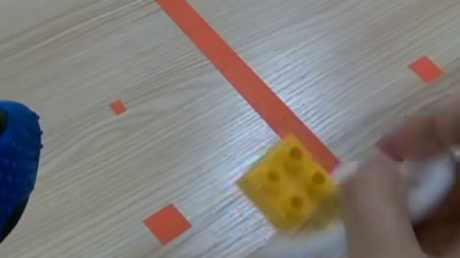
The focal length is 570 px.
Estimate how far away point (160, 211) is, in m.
0.325
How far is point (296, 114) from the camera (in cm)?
37.2
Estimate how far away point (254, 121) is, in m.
0.367
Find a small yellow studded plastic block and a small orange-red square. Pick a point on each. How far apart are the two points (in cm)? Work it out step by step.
Small yellow studded plastic block: pixel (287, 185), depth ~ 25.5 cm
Small orange-red square: pixel (166, 222), depth ~ 32.1 cm
Gap in the image plane ~ 6.8 cm
Depth gap = 32.1 - 25.5 = 6.6 cm
Straight-line distance = sqrt(gap in the image plane**2 + depth gap**2) = sqrt(6.8**2 + 6.6**2) = 9.5 cm
